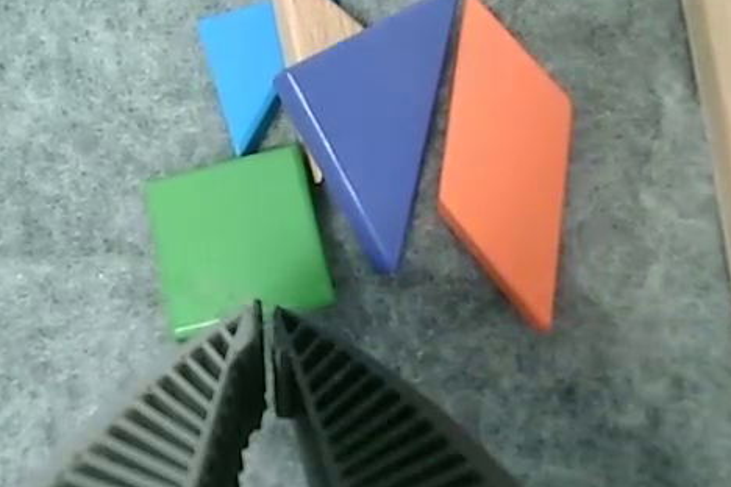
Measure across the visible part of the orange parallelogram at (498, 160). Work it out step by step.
True span ≈ 2.5 cm
Edges: (443, 156), (567, 167)
Span in pixels = √((567 - 443)² + (167 - 156)²) = 124 px
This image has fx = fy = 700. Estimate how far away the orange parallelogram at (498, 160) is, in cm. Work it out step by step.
Depth = focal length × true span / span in pixels = 700 × 2.5 / 124 = 14.1 cm
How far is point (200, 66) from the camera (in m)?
0.167
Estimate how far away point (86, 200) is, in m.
0.163
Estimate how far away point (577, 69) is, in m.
0.157
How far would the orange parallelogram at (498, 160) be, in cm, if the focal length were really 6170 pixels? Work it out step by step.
Depth = focal length × true span / span in pixels = 6170 × 2.5 / 124 = 124.4 cm
